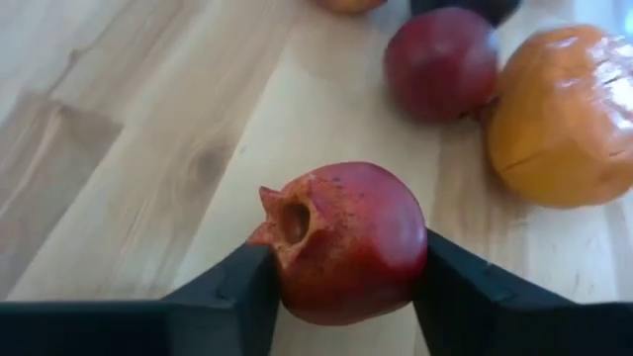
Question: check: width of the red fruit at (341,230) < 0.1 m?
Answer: yes

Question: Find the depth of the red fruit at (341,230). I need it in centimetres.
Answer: 7.8

